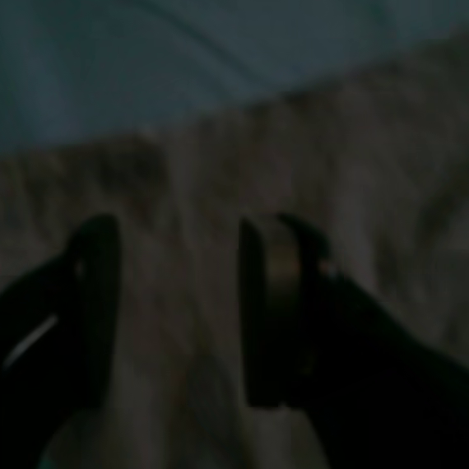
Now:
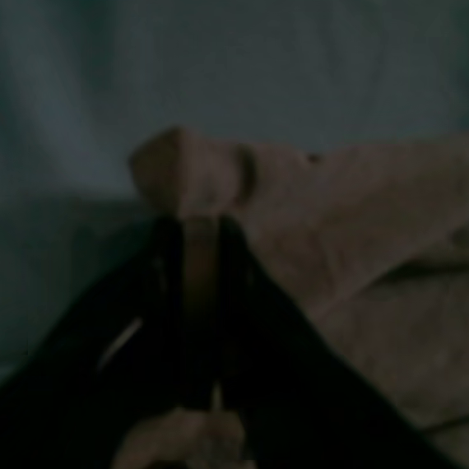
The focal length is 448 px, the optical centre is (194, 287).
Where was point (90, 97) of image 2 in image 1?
[42, 219]
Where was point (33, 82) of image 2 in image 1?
out of view
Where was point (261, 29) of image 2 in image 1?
[174, 121]
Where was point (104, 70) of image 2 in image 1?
[49, 195]
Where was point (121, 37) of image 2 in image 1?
[58, 166]
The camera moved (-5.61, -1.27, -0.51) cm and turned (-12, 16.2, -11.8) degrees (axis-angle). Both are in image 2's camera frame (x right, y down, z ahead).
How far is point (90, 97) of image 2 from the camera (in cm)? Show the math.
Match in image 1: (42, 219)
Lens distortion: small
Without the rotation = (42, 219) rotated by (12, -16.2, 11.8) degrees = (-103, 47)
Shift in x = -103 - 90 = -193 px
Pixels from centre = -103 - 194 = -297 px
Depth = (focal length * move right - pixels from centre * move ahead) / shift = (448 * (-5.61) - (-297) * (-0.51)) / (-193) = (-2513.28 - 151.47) / (-193) = -2664.75 / (-193) = 13.8 cm
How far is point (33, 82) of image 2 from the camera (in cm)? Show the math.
Match in image 1: out of view, so can't triangulate
Estimated depth: about 13.4 cm
